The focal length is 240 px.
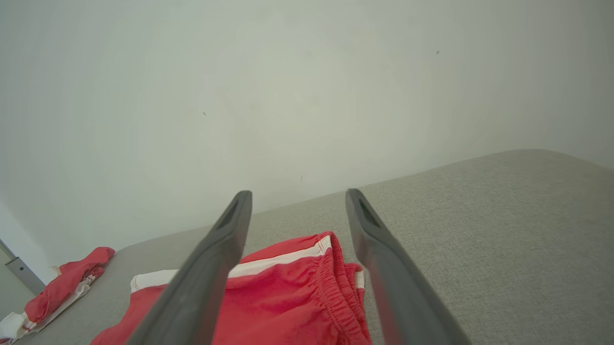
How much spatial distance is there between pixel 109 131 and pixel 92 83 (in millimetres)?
131

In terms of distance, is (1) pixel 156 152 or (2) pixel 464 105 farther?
(1) pixel 156 152

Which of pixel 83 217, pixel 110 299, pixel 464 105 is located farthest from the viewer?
pixel 83 217

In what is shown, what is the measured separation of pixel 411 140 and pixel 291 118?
302mm

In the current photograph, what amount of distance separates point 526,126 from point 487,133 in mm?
85

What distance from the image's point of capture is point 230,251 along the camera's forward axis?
84 millimetres

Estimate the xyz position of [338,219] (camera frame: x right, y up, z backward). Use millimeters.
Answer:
(51, -46, -383)

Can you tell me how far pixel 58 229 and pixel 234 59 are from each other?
3.108 feet

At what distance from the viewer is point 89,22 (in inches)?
22.08

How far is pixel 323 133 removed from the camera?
0.60 meters

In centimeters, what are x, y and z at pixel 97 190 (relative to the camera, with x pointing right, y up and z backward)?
(-69.4, 0.3, -75.6)

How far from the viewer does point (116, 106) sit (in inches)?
25.13

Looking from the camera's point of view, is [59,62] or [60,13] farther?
[59,62]

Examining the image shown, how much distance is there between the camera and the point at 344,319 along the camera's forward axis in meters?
0.18

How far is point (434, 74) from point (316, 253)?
1.649 ft

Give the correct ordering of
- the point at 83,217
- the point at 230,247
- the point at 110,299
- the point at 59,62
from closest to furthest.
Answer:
1. the point at 230,247
2. the point at 110,299
3. the point at 59,62
4. the point at 83,217

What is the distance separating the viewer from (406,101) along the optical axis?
1.793 ft

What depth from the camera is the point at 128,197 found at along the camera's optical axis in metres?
0.75

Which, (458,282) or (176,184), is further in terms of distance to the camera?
(176,184)

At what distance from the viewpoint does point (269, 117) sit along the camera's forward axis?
600 mm

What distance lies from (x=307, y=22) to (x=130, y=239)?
88.6cm

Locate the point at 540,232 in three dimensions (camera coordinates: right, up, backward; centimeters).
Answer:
(24.5, -4.4, -23.9)

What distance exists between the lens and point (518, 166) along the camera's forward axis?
370mm
